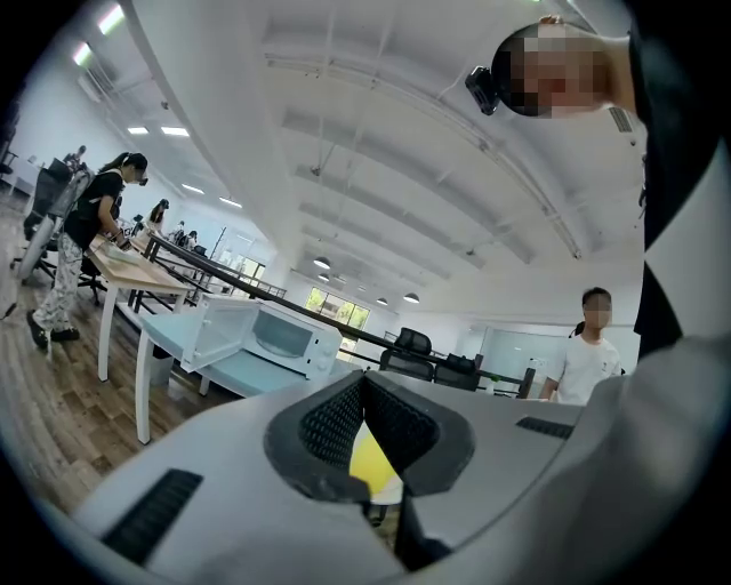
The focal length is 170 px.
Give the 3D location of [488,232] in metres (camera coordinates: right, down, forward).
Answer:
(2.525, -1.156, 2.964)

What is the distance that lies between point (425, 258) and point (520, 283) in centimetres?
271.8

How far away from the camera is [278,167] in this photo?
3.13 metres

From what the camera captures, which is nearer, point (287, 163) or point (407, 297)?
point (287, 163)

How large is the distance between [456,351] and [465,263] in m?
2.59

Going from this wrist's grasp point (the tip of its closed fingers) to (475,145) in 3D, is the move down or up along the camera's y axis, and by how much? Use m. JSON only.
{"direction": "up", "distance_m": 1.809}

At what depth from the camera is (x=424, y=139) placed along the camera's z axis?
194.5cm

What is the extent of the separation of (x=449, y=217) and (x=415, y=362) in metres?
3.25

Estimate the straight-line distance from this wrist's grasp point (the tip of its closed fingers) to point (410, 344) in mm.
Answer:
1350

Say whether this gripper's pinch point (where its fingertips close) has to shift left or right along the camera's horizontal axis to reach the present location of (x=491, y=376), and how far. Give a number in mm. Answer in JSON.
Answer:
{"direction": "right", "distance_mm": 1639}

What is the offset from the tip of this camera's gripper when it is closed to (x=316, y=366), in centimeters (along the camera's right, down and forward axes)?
(-22.3, 30.0, 62.9)

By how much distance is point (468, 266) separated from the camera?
4.46 meters

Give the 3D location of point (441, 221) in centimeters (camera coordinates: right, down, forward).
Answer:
(174.3, -153.7, 353.4)

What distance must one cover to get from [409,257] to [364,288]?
1.83 m

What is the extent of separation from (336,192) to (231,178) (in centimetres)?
226.4

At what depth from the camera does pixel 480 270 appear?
4.40 metres

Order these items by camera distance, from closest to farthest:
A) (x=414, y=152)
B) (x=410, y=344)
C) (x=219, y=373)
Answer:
(x=219, y=373) → (x=410, y=344) → (x=414, y=152)

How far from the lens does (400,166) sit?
2467mm

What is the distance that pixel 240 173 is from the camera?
2.36 meters

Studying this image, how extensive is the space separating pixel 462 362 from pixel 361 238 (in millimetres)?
4404

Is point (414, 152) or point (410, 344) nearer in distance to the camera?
point (410, 344)

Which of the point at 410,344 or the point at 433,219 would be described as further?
the point at 433,219

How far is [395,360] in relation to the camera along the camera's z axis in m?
1.27

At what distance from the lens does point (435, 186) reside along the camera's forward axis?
2.58 metres

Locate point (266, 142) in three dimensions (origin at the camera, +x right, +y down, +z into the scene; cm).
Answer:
(-181.6, -275.9, 237.9)

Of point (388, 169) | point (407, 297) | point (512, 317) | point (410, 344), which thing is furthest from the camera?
point (407, 297)

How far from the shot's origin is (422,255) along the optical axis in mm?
4928
